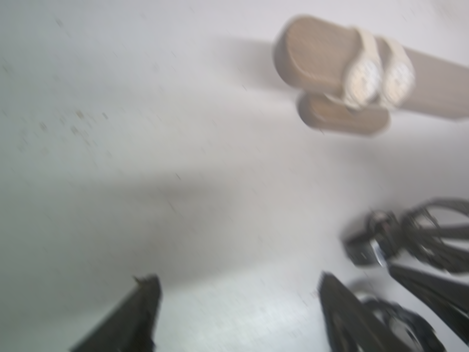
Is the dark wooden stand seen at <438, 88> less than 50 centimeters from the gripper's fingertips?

yes

